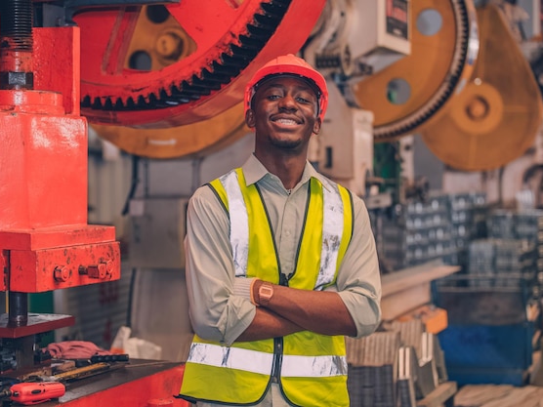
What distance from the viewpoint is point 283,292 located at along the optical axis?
2.33 meters

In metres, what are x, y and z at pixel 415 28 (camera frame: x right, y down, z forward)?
(1.01, -1.23, 6.26)

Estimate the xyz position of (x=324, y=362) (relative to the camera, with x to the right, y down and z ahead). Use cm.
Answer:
(14, 43, 242)

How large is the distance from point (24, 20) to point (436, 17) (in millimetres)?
4284

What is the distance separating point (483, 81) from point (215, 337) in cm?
750

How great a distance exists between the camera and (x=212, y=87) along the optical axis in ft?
10.3

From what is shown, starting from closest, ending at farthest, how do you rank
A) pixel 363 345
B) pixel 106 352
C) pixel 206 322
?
pixel 206 322 < pixel 106 352 < pixel 363 345

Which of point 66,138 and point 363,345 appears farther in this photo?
point 363,345

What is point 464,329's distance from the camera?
251 inches

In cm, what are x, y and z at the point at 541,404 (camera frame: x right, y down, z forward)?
(157, 117, 518)

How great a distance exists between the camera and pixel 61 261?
2365 mm

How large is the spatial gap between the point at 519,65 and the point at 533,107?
1.58ft

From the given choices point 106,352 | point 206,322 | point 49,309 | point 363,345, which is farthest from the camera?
point 49,309

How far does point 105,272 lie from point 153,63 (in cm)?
183

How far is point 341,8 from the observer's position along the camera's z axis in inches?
188

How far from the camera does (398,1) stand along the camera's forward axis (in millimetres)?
5034

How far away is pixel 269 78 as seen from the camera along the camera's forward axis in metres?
2.46

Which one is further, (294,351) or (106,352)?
(106,352)

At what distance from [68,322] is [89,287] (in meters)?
4.22

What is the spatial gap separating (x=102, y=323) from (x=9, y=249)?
16.0ft

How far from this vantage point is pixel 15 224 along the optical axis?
2363 millimetres

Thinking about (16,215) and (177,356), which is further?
(177,356)

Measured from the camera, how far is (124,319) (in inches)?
294
